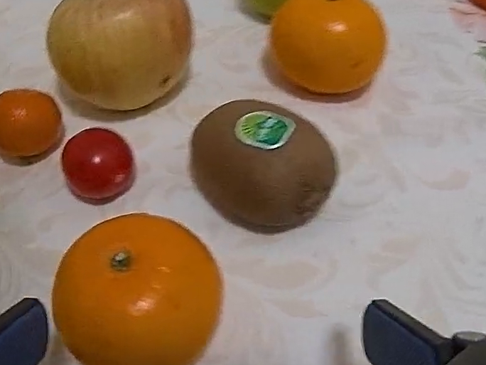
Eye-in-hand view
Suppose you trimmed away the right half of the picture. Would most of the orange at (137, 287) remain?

Yes.

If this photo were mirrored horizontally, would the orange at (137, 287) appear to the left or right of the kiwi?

Right.

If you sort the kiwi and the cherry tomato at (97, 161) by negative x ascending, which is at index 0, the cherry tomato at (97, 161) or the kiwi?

The kiwi.

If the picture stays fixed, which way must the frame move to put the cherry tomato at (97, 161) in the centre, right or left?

Left.

